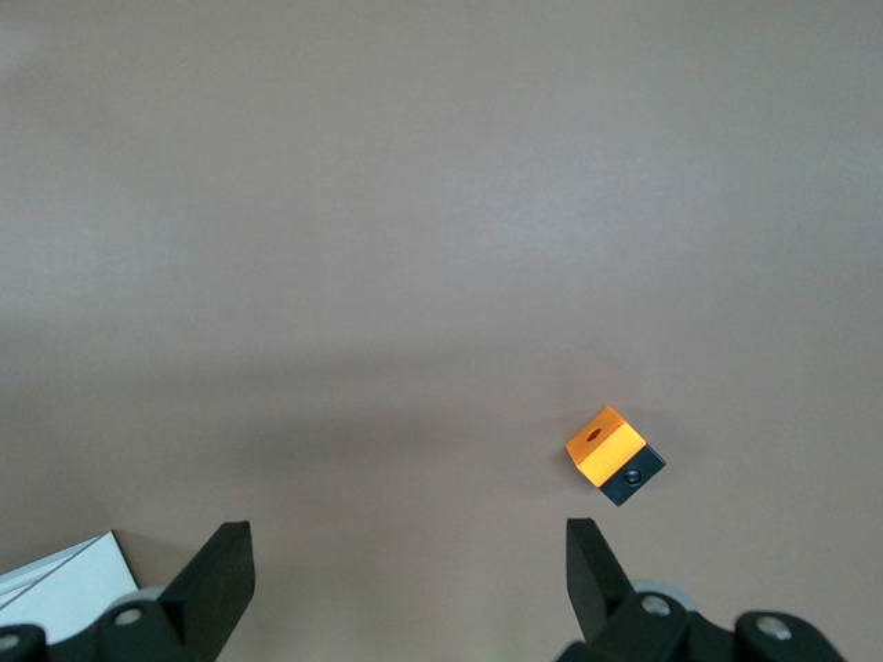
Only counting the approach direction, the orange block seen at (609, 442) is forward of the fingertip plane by 391 millimetres.
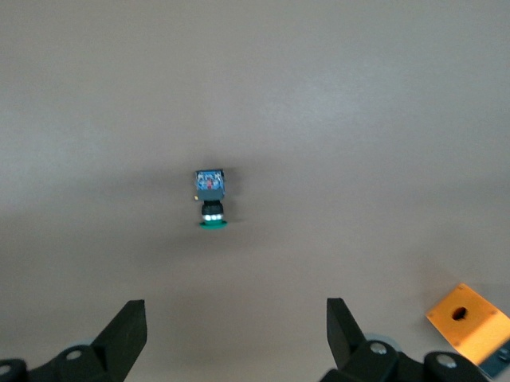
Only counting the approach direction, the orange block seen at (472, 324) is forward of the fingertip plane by 203 millimetres.
